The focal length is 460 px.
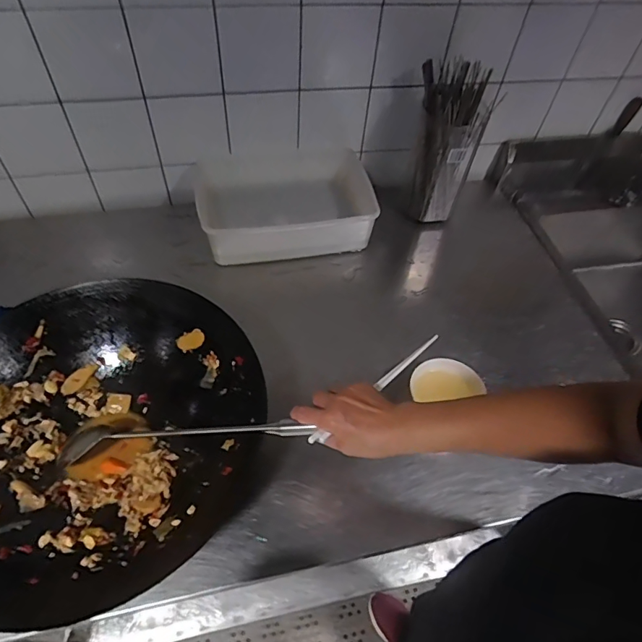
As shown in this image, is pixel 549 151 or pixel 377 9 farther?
pixel 549 151

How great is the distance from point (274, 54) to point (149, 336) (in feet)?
1.65

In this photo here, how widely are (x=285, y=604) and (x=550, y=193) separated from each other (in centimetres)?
102.0

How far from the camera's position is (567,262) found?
970 millimetres

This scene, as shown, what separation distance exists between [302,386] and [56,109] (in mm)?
597

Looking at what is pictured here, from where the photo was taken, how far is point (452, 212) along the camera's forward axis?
0.93 meters

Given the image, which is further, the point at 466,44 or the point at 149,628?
the point at 149,628

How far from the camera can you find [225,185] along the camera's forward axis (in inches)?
36.23

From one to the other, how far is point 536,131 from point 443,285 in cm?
32.4

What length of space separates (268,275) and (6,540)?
54.9 centimetres

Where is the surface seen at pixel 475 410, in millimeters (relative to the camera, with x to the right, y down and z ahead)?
(157, 91, 465)

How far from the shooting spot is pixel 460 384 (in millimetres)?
717

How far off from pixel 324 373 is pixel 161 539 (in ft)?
1.15

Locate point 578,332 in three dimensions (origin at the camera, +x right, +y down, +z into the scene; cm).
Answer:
(42.4, 1.8, 75.4)

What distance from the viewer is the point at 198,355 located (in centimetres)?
68.8

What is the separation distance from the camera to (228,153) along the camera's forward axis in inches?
34.42

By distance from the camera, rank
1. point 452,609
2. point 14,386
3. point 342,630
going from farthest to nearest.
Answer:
point 342,630 > point 14,386 > point 452,609

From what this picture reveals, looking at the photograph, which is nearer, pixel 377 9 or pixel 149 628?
pixel 377 9

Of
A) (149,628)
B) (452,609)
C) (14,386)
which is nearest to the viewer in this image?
(452,609)

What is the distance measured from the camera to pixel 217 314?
675mm

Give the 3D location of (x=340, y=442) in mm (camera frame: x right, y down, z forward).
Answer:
(22, 135, 510)

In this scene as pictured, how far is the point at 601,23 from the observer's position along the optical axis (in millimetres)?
612

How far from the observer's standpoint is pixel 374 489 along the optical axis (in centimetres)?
65.0
